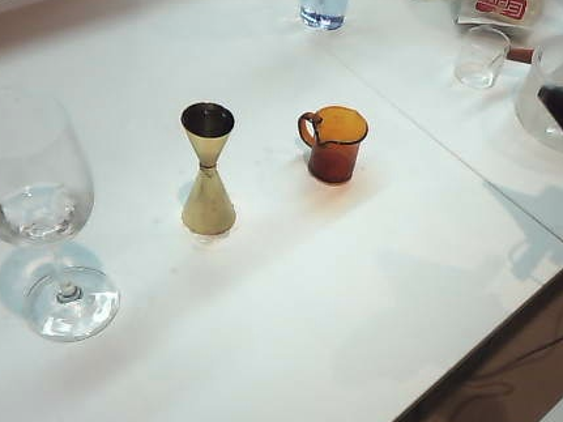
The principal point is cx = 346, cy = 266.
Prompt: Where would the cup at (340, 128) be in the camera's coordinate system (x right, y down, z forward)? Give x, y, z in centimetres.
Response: (-0.7, -14.8, 63.3)

